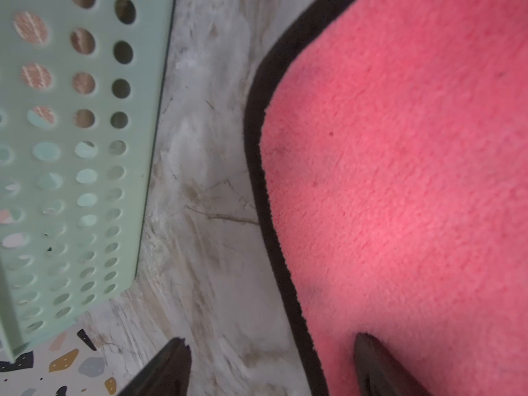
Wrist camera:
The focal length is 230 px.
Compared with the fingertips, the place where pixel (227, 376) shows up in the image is lower.
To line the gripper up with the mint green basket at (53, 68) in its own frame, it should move 78 mm left and 93 mm up.
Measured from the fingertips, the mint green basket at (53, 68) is 126 mm away.
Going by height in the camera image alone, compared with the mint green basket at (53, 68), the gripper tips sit lower.
